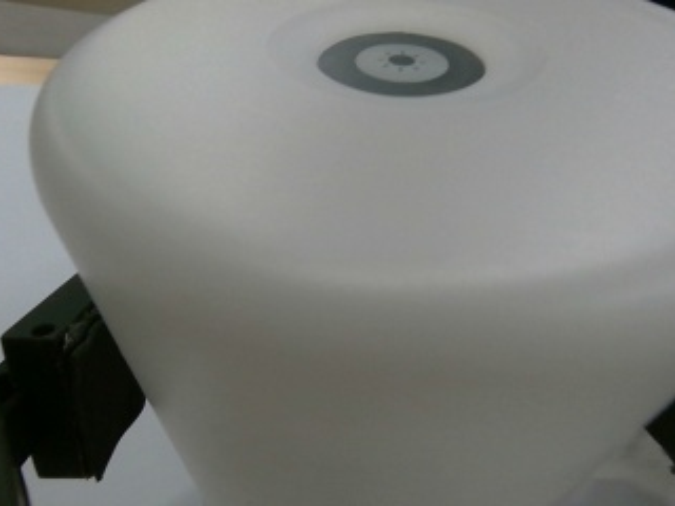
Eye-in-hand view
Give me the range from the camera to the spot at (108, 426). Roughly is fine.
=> Approx. 8 centimetres.
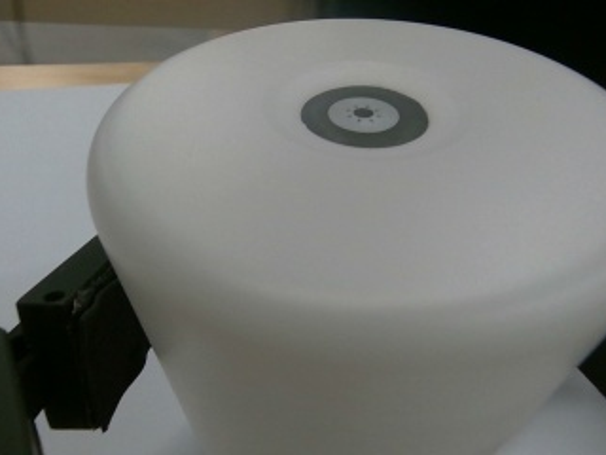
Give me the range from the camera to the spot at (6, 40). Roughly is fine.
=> Approx. 129 centimetres.
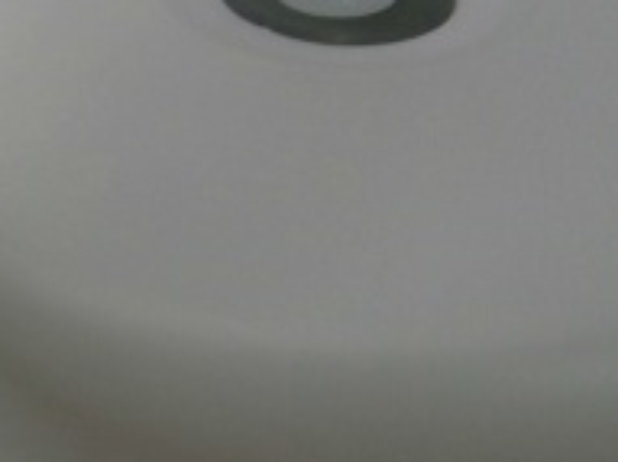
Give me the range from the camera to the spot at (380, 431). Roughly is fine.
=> Approx. 5 centimetres.
